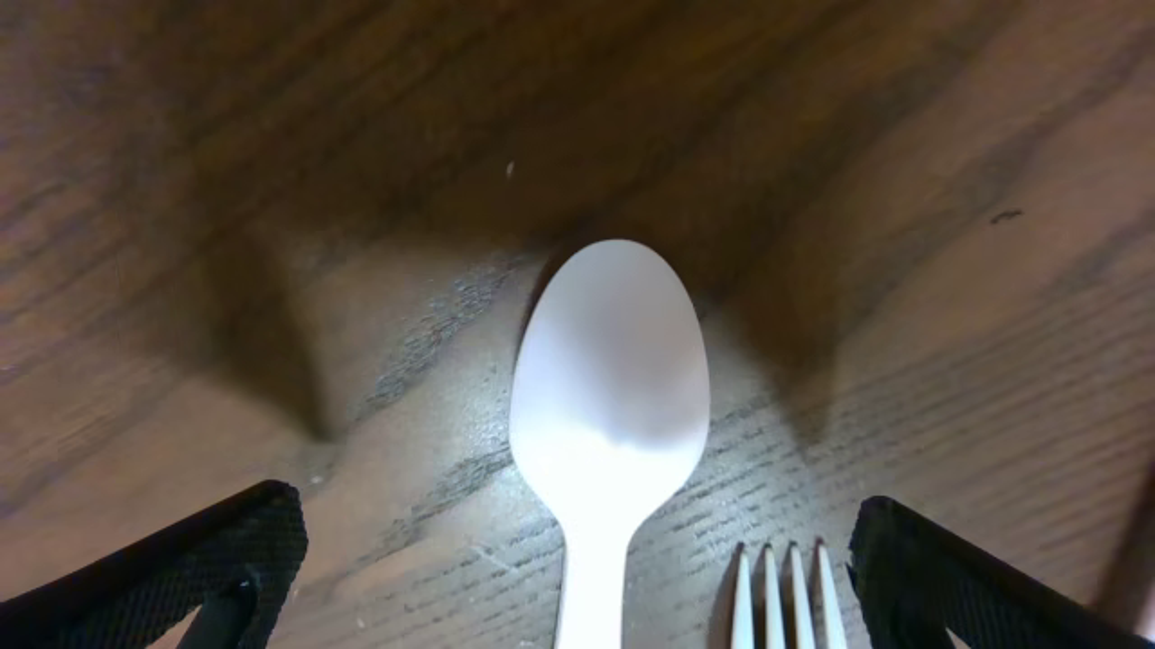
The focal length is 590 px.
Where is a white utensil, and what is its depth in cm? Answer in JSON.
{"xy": [610, 379], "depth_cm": 9.7}
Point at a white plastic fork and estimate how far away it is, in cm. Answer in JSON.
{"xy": [744, 603], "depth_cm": 11.8}
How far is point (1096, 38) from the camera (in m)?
0.082
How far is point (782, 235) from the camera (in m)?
0.092
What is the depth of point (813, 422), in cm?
10.5
